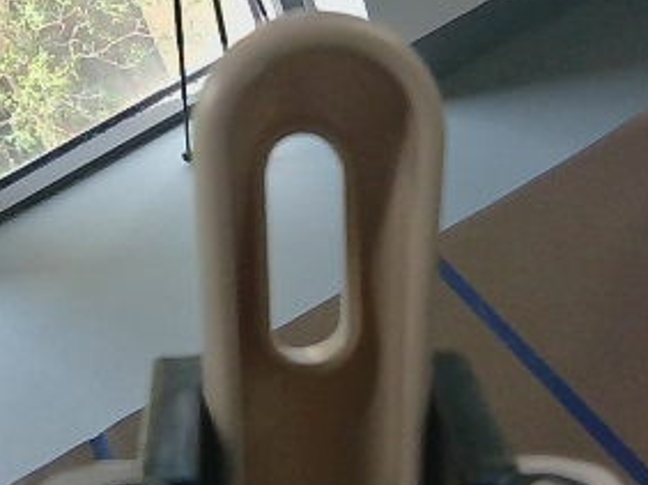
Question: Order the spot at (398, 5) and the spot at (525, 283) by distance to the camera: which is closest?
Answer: spot at (525, 283)

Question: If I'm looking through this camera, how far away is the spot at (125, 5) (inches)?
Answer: 82.7

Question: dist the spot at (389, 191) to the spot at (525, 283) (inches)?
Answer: 20.9

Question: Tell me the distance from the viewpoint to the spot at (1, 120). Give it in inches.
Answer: 83.9

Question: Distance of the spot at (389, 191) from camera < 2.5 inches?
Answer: nope

